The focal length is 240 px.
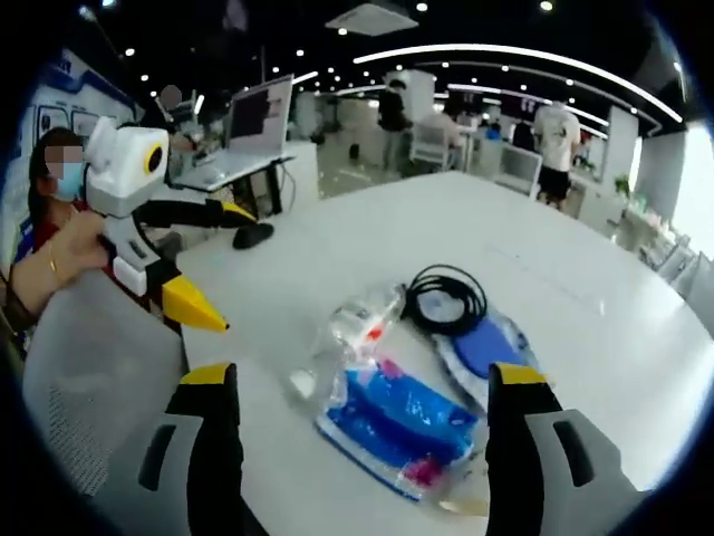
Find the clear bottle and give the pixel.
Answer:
[351,324]

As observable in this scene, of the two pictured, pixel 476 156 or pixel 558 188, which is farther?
pixel 476 156

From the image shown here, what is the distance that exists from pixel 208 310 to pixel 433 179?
0.925 m

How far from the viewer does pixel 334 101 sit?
419.6 centimetres

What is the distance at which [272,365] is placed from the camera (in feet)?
0.798

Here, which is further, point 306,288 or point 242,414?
point 306,288

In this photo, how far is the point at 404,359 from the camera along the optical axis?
10.05 inches

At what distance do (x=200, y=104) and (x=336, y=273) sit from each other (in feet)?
15.180

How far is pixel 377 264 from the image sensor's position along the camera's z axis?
40.9 cm

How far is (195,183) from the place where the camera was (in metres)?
0.462

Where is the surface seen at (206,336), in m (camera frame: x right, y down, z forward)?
(-0.216, 0.102, 0.266)

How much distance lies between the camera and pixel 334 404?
189 mm

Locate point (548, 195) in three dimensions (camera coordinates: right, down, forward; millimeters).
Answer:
(1971, -716, 1851)

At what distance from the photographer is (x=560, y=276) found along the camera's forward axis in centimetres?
37.0

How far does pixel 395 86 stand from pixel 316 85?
8.232 feet

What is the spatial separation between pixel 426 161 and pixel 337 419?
316.6 cm

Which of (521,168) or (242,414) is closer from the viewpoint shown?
(242,414)

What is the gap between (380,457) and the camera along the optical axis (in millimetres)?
156
